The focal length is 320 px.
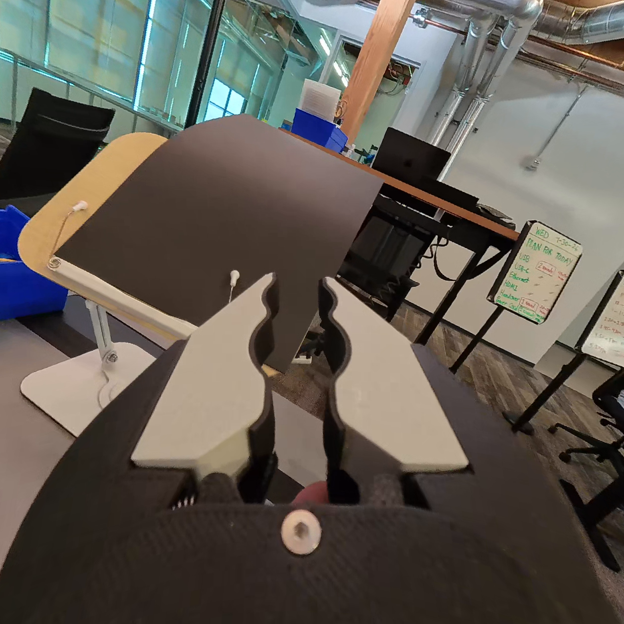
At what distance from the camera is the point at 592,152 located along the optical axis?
3543 mm

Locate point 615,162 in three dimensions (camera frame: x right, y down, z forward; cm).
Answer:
(313.7, -156.8, 351.3)

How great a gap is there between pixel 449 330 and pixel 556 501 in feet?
15.003

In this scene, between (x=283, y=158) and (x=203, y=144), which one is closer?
(x=203, y=144)

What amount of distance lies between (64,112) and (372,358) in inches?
54.34

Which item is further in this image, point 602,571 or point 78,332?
point 602,571

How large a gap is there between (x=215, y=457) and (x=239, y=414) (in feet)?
0.035

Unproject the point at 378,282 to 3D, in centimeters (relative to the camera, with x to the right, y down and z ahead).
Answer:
(39.8, -18.6, 202.8)

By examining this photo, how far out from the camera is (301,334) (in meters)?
0.359

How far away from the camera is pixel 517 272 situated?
1.205 m

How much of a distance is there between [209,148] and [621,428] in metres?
3.161

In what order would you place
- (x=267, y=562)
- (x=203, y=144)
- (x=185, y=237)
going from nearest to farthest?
1. (x=267, y=562)
2. (x=185, y=237)
3. (x=203, y=144)

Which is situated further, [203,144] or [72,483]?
[203,144]

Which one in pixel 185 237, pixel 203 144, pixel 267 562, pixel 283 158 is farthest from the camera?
pixel 283 158

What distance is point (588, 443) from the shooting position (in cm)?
289.6

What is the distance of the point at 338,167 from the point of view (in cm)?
54.4

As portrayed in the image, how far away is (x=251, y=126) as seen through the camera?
54.3 centimetres

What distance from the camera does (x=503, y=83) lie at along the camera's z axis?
11.814 feet

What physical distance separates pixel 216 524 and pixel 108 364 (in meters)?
0.499

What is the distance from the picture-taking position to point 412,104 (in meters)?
3.401

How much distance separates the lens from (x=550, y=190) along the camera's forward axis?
12.194 ft

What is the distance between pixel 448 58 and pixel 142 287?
4.384 metres

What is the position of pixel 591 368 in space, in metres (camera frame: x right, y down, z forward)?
(4.052, 0.828, 4.925)
